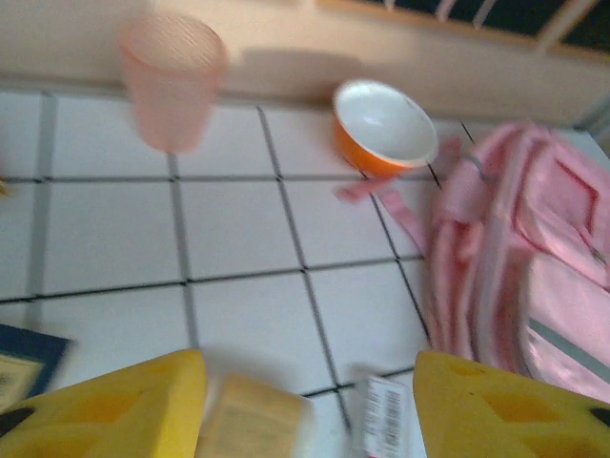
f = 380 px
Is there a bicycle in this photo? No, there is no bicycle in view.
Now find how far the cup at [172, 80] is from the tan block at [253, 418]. 24.0 centimeters
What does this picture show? It shows a slightly blurry view past yellow gripper fingers of a white tiled surface holding a backpack, a bowl, a tumbler and a few smaller items.
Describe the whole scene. Several everyday items sit on a white tiled surface with dark grout lines, including a pink tumbler, an orange bowl with a white inside and a pink backpack. Nearer the camera are a tan blocky item, a small white item with print on it and part of a dark blue item. Two yellow gripper fingers show at the bottom edge, and the picture is somewhat blurry.
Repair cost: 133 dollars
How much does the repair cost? The repair costs 133 dollars.
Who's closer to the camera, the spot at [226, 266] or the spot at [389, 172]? the spot at [226, 266]
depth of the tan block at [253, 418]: 21.5 centimeters
